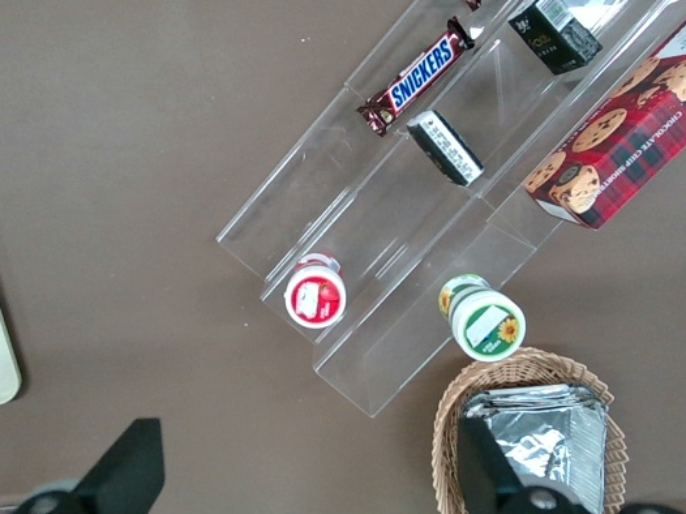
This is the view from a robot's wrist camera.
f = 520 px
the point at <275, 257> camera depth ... 62.0 cm
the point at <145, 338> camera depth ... 63.7 cm
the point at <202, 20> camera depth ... 56.1 cm
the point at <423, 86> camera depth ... 48.2 cm
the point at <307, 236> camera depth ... 60.9 cm
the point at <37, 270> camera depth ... 61.9 cm
